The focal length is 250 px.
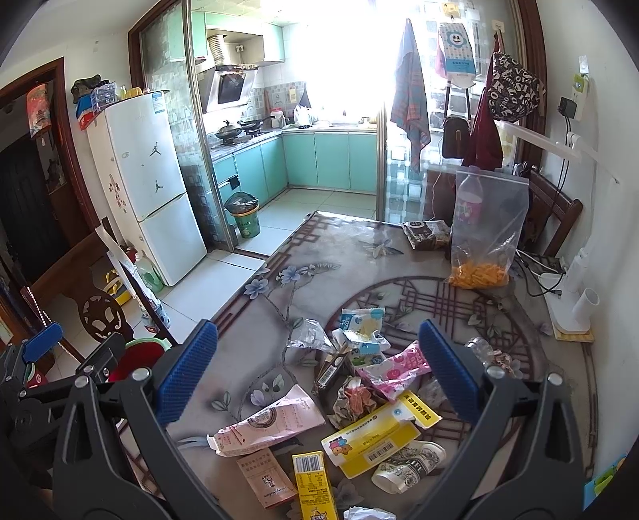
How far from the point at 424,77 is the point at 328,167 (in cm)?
199.5

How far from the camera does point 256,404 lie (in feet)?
1.10

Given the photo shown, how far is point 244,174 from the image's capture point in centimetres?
231.8

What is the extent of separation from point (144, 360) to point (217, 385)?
0.40 m

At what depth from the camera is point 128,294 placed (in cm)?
157.3

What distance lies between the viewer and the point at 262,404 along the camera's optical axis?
1.098 feet

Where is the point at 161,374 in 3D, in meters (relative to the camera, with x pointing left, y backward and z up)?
(0.057, -0.067, -0.045)

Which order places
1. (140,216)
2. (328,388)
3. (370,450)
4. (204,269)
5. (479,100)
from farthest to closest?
(204,269) > (140,216) > (479,100) > (328,388) > (370,450)

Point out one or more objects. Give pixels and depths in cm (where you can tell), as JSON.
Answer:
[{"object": "yellow box", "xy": [380, 436], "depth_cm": 23.6}, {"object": "pink wrapper", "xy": [395, 370], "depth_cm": 32.3}, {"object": "green bin", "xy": [246, 218], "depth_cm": 210.1}, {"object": "patterned table", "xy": [320, 256], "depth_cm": 64.3}, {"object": "white appliance", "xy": [575, 304]}, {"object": "crushed paper cup", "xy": [407, 466]}]

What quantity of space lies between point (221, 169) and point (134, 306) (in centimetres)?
141.5

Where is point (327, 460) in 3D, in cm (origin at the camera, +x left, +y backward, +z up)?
(-1.1, -22.9, -26.7)

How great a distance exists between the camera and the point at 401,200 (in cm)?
121.7

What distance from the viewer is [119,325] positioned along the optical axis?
61.3cm

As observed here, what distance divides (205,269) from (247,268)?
1.261 feet

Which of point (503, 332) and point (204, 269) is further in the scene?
point (204, 269)

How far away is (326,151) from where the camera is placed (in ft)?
8.68

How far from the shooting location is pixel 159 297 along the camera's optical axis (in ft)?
5.30

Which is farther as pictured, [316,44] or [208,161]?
[316,44]
